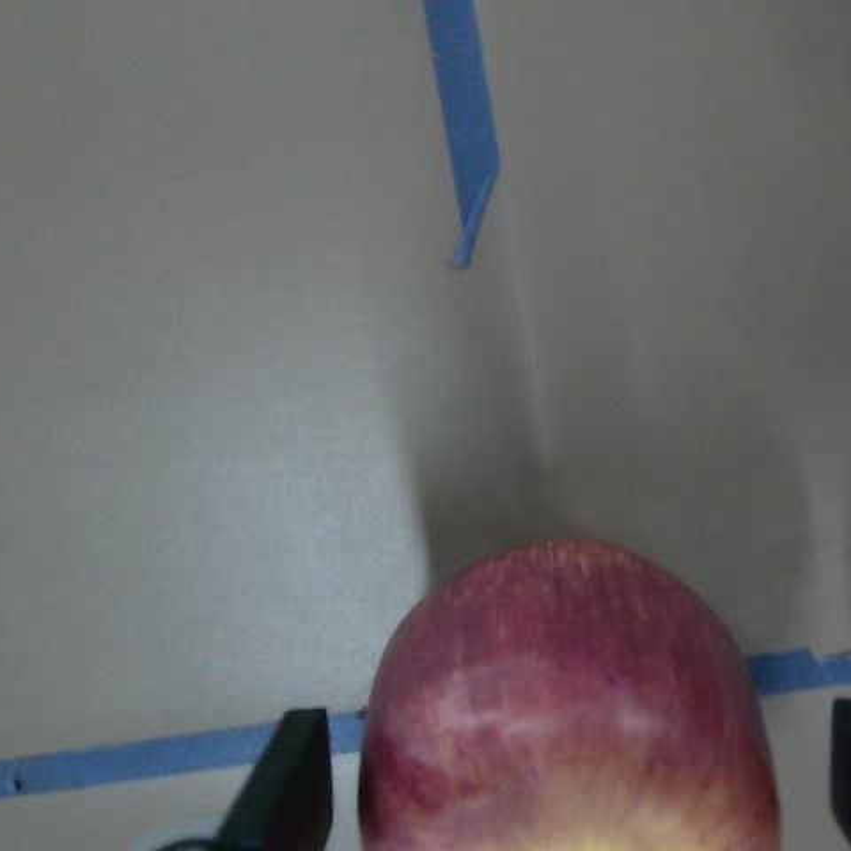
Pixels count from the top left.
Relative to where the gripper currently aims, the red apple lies 0 centimeters left and 2 centimeters up.
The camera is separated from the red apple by 13 centimeters.
